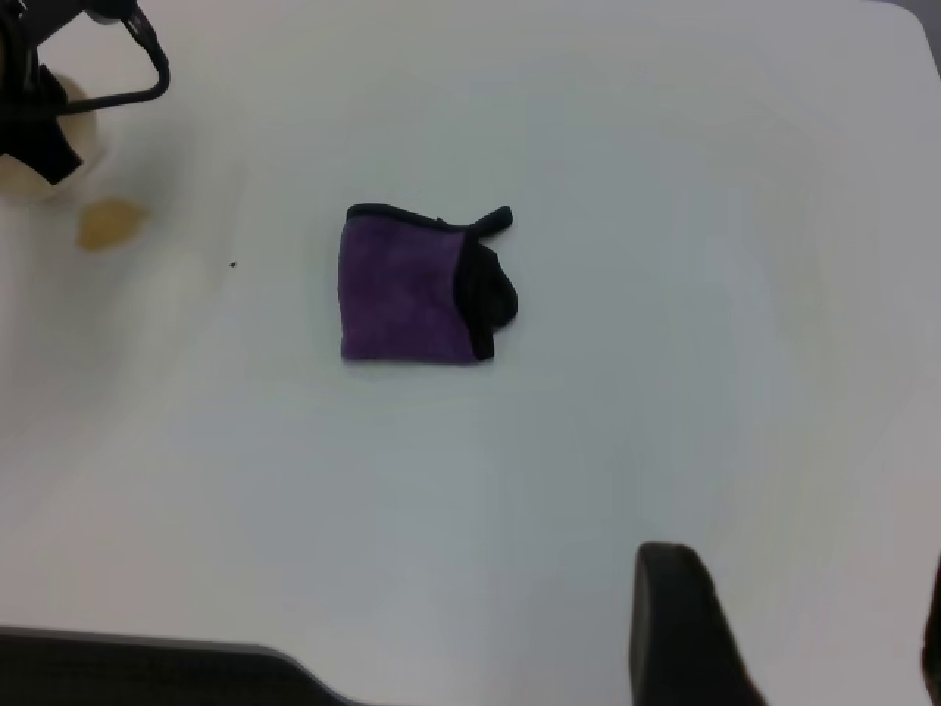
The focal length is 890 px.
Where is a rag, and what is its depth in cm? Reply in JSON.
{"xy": [419, 286], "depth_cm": 56.9}
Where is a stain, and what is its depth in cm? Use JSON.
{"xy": [112, 225], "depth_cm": 60.6}
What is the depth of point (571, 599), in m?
0.481
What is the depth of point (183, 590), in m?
0.477
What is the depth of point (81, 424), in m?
0.526
